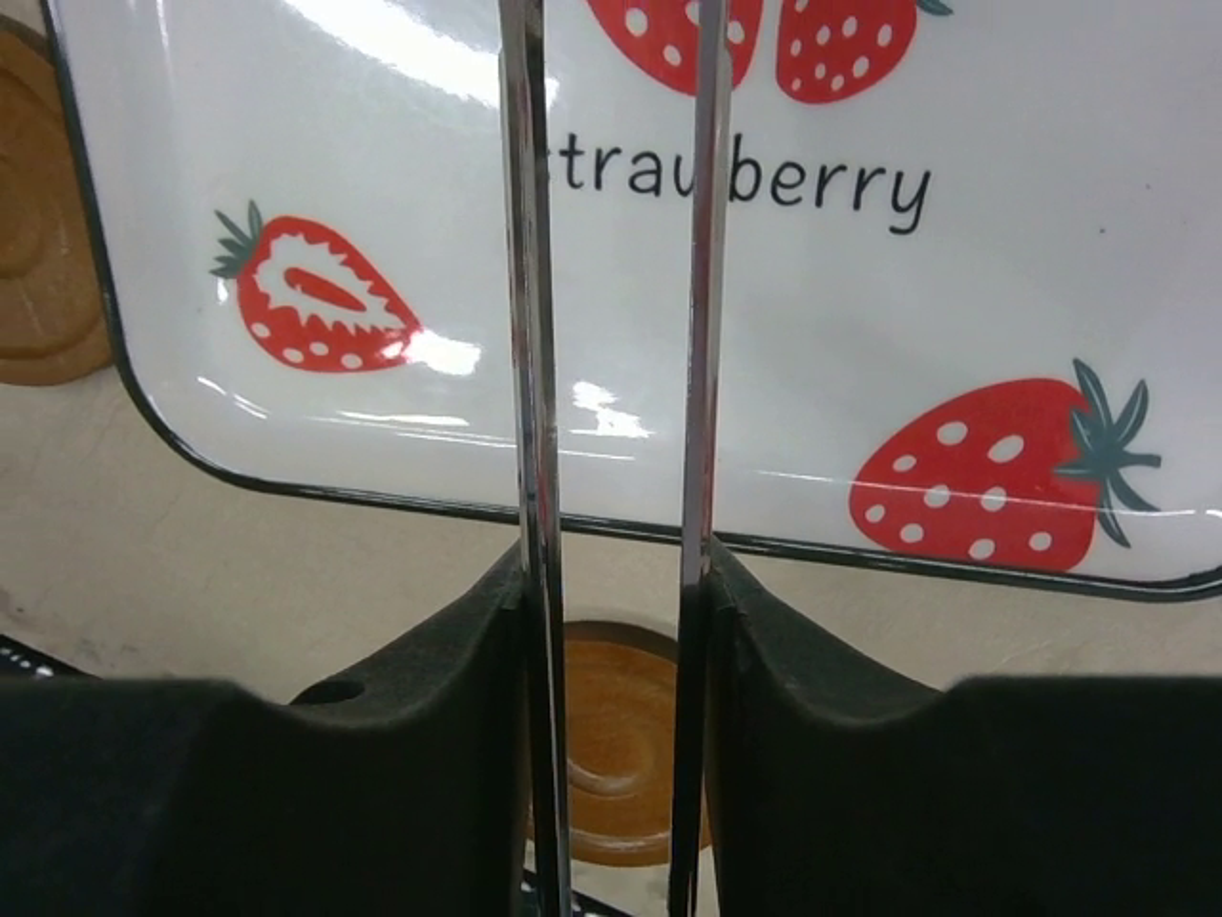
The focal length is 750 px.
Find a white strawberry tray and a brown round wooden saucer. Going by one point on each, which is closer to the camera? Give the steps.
White strawberry tray: at (974, 367), depth ≈ 20.9 cm
Brown round wooden saucer: at (52, 329), depth ≈ 23.5 cm
Comparison: 20.9 < 23.5
Closer to the camera: white strawberry tray
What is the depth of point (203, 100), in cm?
20.5
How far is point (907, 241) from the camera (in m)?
0.198
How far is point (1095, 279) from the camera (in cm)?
19.6
